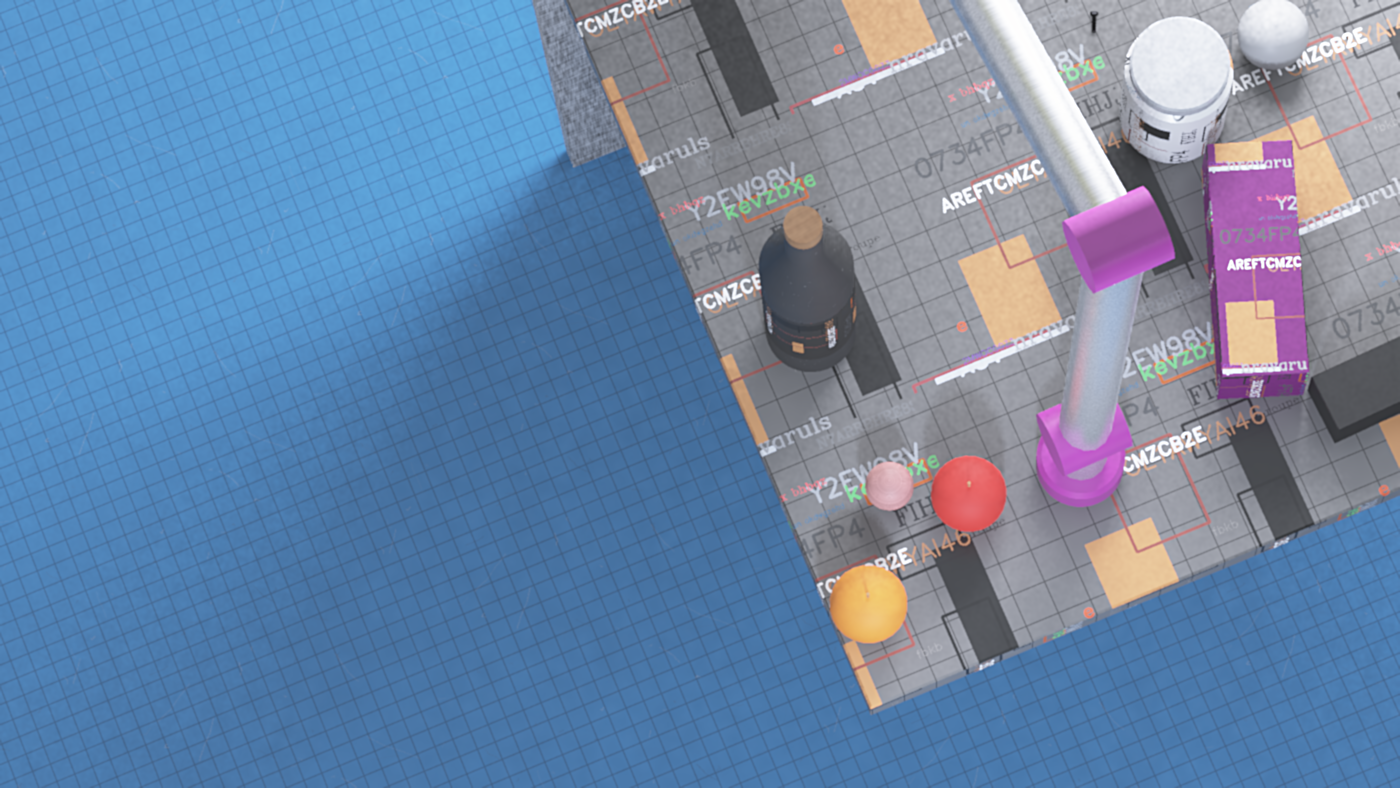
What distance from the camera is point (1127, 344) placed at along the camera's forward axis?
3705mm

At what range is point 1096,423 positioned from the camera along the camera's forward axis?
390.3 cm

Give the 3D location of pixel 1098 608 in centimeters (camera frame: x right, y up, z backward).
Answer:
(32.5, -17.5, -409.7)

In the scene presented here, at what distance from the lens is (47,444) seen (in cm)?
491.8

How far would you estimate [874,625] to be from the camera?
4.050 m

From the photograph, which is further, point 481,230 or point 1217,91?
point 481,230

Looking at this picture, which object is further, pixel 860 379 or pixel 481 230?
pixel 481 230

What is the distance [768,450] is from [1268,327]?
1.384 ft

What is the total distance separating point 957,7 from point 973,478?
59.0cm

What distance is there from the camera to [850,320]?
13.381ft

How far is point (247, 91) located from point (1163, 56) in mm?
1243

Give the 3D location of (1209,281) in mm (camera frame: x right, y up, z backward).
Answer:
(421, 93, -4157)

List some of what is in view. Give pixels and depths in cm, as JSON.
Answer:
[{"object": "bottle", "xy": [808, 292], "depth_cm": 395.9}, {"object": "box", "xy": [1255, 269], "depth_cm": 408.9}]

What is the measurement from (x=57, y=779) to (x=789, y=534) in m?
0.743

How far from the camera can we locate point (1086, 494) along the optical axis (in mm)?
4087

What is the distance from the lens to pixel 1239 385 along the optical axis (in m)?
4.096

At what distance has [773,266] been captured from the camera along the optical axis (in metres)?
3.961

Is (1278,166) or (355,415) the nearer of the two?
(1278,166)
